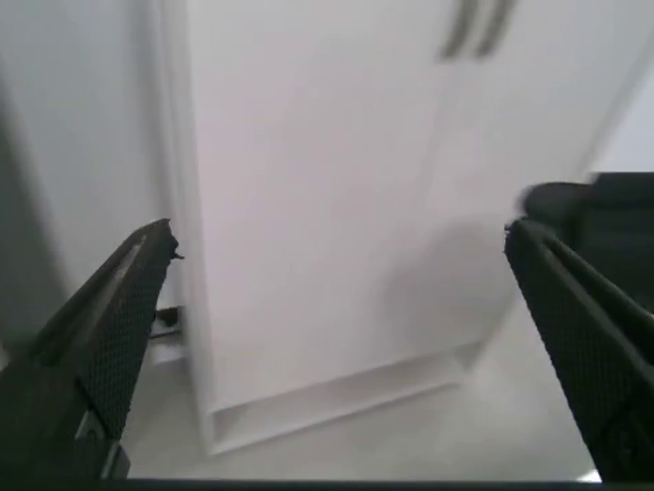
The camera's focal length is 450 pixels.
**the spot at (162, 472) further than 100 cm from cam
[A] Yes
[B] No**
[B]

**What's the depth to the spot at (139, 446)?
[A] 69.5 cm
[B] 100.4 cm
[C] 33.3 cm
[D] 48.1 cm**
[A]

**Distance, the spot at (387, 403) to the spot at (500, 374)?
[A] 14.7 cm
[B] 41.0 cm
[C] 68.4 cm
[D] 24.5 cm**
[D]

